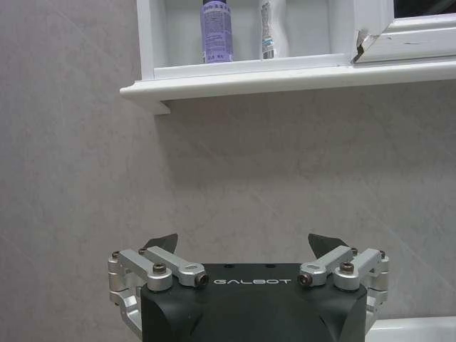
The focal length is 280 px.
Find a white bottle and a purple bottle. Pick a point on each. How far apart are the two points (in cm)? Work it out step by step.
White bottle: at (274, 40), depth ~ 41.2 cm
Purple bottle: at (216, 12), depth ~ 38.9 cm
Gap in the image plane ~ 9.0 cm
Depth gap = 41.2 - 38.9 = 2.3 cm
Straight-line distance = sqrt(gap in the image plane**2 + depth gap**2) = sqrt(9.0**2 + 2.3**2) = 9.3 cm
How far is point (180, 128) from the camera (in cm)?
47.9
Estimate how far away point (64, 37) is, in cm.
48.8
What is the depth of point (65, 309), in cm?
50.2
